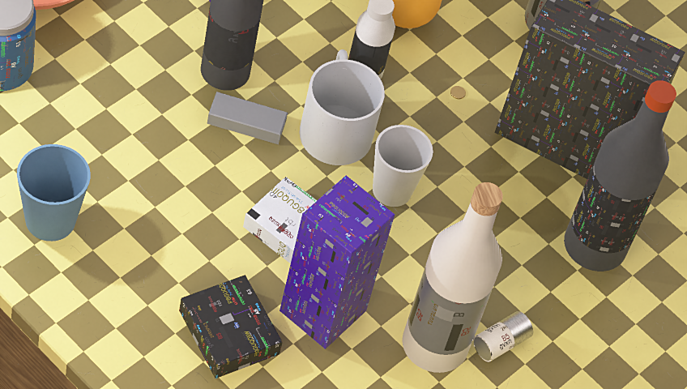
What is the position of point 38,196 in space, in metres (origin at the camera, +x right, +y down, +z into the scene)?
(-0.345, 0.002, 2.548)

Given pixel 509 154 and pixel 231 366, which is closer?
pixel 231 366

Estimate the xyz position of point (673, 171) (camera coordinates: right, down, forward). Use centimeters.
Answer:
(39.7, -2.8, 271.6)

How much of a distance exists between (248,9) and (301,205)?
0.23 m

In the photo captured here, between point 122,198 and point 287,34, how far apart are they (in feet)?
1.05

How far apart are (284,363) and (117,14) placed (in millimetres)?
511

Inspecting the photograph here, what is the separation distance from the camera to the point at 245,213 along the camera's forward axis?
2.59 meters

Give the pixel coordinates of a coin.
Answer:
(458, 92)

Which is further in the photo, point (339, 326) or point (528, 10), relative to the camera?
point (528, 10)

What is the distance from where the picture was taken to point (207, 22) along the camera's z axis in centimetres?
262.3

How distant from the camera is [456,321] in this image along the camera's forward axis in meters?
2.42

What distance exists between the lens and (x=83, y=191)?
8.092ft

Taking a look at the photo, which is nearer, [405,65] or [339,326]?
[339,326]

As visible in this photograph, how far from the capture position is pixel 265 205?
2.57 m

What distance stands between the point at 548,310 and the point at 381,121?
1.025 feet

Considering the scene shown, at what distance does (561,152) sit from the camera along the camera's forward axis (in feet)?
8.78

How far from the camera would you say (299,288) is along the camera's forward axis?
2.46 meters

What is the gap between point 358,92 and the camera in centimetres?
266.3

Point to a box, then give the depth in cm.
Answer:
[580, 82], 256.8 cm
